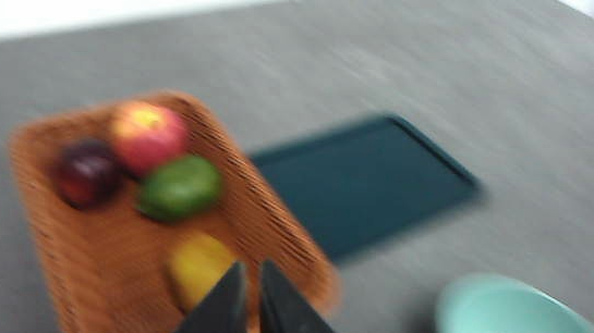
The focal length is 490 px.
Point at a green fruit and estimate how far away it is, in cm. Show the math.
Position in the image: (183, 186)
Opposite edges: (136, 207), (219, 172)
Apparent size = sqrt((219 - 136)^2 + (207 - 172)^2) = 90 px
Actual size: about 8.2 cm
Depth = focal length * actual size / apparent size = 490 * 8.2 / 90 = 44.6 cm
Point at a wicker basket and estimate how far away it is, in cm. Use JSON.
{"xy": [104, 254], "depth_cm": 44.0}
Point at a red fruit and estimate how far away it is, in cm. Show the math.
Position in the image: (88, 170)
Opposite edges: (57, 188), (115, 159)
Apparent size = sqrt((115 - 57)^2 + (188 - 159)^2) = 65 px
Actual size: about 5.9 cm
Depth = focal length * actual size / apparent size = 490 * 5.9 / 65 = 44.5 cm
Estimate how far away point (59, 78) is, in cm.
65.3
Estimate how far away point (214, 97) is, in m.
0.659
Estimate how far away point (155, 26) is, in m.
0.787
